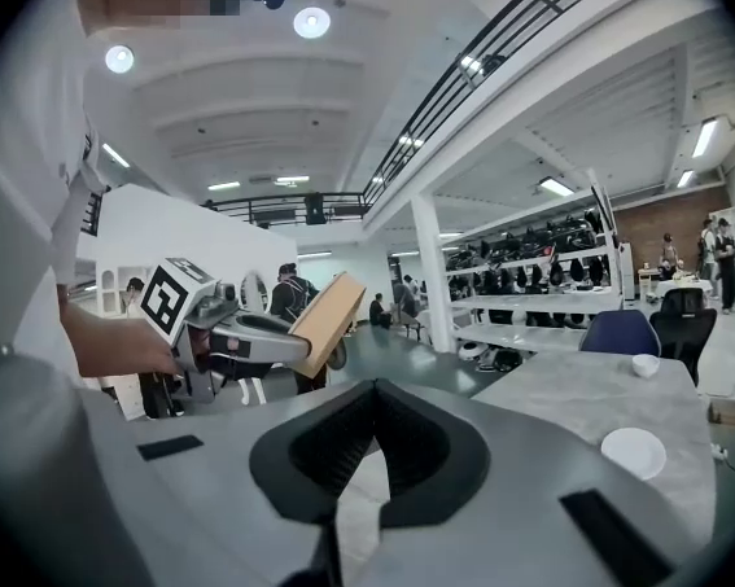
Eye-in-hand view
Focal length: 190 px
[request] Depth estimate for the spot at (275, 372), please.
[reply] 289.9 centimeters.
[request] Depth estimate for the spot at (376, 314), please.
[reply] 528.6 centimeters.
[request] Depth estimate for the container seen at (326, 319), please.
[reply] 24.7 centimeters.
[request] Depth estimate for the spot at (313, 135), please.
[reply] 424.1 centimeters.
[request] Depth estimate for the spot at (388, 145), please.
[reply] 451.3 centimeters.
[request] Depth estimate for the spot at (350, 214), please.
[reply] 489.8 centimeters.
